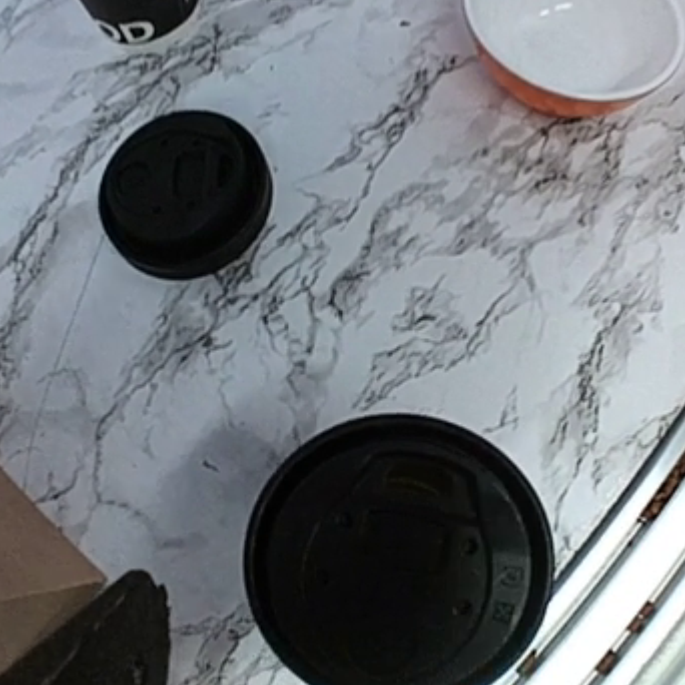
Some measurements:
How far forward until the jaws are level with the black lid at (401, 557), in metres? around 0.056 m
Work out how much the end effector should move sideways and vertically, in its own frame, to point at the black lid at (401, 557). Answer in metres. 0.007 m to the left, 0.054 m down
